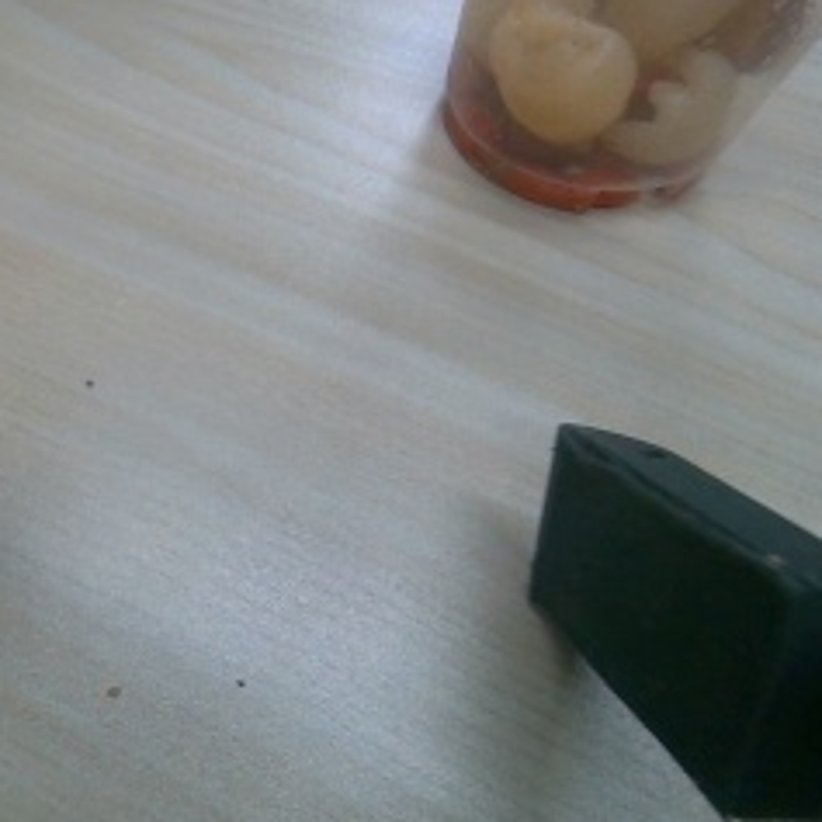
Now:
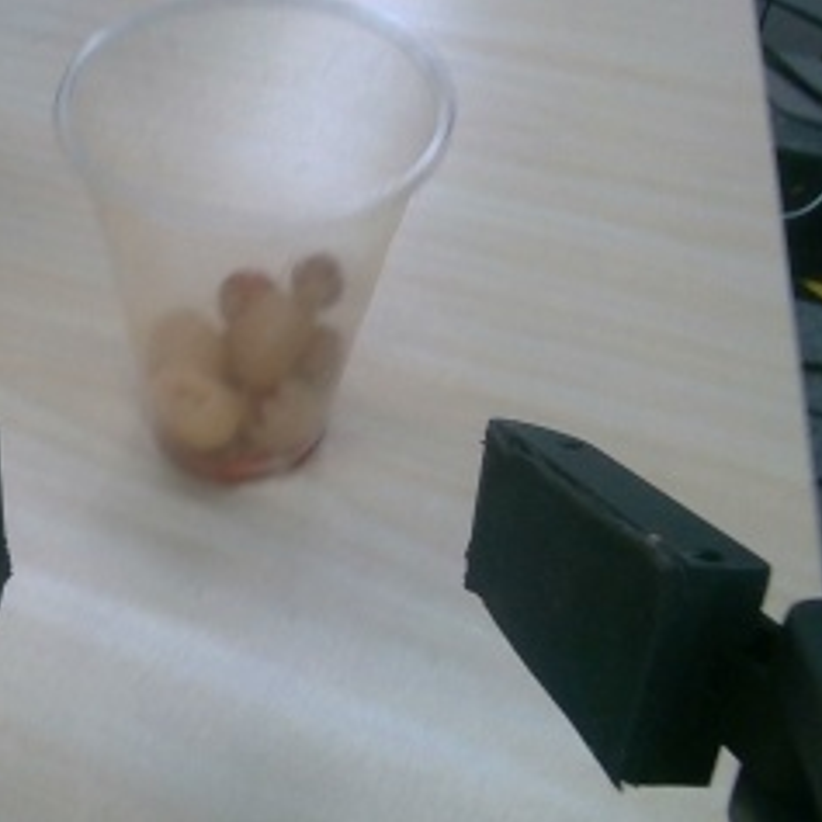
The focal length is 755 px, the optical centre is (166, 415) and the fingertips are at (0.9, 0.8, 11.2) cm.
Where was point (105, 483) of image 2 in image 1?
[388, 194]
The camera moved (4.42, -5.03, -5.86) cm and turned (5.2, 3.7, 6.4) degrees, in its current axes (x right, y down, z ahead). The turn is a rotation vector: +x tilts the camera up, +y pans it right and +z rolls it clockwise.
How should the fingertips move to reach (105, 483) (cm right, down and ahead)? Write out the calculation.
In image 1: (388, 194)
Lens distortion: small
Corrected for the turn = (388, 194) rotated by (-5.2, -3.7, -6.4) degrees = (310, 250)
Shift in y = 250 - 483 = -233 px
Pixels from centre = 250 - 415 = -165 px
Depth = (focal length * move down - pixels from centre * move ahead) / shift = (755 * (-5.03) - (-165) * (-5.86)) / (-233) = (-3797.65 - 966.9) / (-233) = -4764.55 / (-233) = 20.4 cm
Right of the camera = (x - centre x) * depth / focal length = (105 - 166) * 20.4 / 755 = -1.6 cm
Down from the camera = (y - centre y) * depth / focal length = (483 - 415) * 20.4 / 755 = 1.8 cm
From the fingertips = (right, down, depth) - fingertips = (-1.6, 1.8, 20.4) - (0.9, 0.8, 11.2) = (-2.5, 1.0, 9.2) cm
Between the fingers? no
